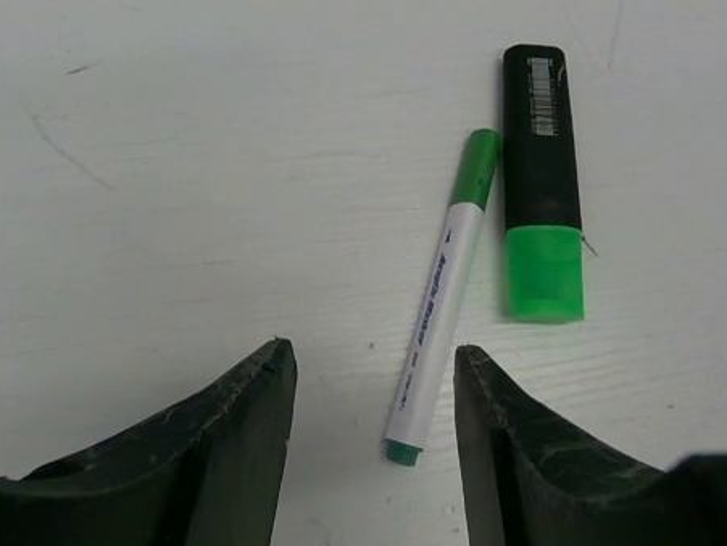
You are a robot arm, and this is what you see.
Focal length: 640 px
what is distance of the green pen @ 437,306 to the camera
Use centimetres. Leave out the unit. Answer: 22.3
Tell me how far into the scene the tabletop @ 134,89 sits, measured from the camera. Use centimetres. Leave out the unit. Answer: 23.7
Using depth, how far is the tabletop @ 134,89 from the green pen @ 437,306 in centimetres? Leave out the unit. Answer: 13.6
